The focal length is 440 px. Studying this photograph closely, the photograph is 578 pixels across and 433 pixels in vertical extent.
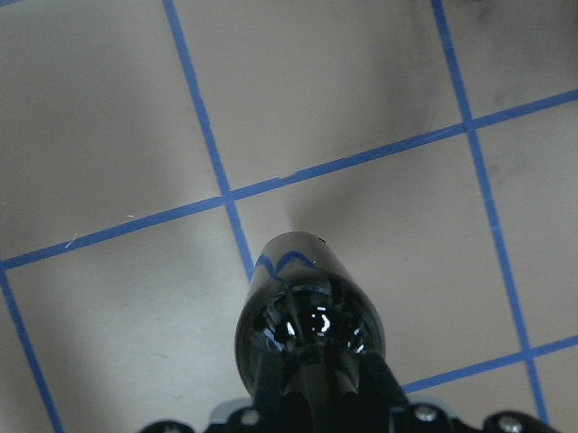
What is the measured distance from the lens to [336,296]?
0.193m

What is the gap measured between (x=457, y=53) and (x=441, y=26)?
30 mm

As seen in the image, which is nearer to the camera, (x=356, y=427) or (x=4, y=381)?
(x=356, y=427)

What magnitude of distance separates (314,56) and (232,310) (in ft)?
0.857

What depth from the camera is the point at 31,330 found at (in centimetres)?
44.3

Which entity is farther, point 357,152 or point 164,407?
point 164,407

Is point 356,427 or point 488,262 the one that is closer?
point 356,427

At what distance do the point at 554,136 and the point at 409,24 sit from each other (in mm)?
178

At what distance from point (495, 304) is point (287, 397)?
0.372m

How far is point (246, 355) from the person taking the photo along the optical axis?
193 mm

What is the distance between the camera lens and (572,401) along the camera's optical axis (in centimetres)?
44.6

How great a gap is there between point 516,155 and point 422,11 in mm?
165

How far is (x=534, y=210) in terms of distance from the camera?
426 mm

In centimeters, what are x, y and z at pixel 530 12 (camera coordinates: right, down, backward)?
(22.9, -19.3, -40.7)

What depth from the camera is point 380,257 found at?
0.432 m

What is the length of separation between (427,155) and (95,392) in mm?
413

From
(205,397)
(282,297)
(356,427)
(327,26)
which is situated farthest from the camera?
(205,397)

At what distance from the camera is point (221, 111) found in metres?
0.419

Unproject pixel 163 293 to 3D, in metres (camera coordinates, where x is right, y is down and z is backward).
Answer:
(-0.126, 0.077, -0.438)

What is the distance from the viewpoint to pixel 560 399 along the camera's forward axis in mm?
446

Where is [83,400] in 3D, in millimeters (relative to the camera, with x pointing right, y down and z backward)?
(-212, 190, -450)

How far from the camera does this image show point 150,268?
0.435 meters

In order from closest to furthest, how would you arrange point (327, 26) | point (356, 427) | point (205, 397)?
point (356, 427) < point (327, 26) < point (205, 397)
